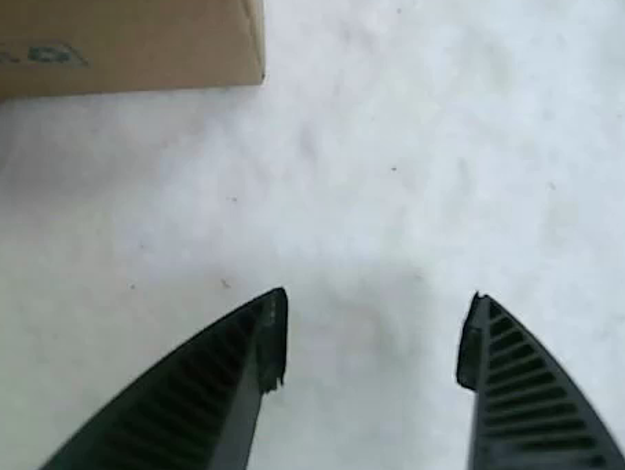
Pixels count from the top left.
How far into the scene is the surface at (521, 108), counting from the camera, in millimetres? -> 176
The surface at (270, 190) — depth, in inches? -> 6.8
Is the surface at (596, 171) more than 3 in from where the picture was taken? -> yep
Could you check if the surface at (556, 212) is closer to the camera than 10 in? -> yep
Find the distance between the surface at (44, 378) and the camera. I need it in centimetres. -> 16.6
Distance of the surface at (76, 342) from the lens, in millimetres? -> 167
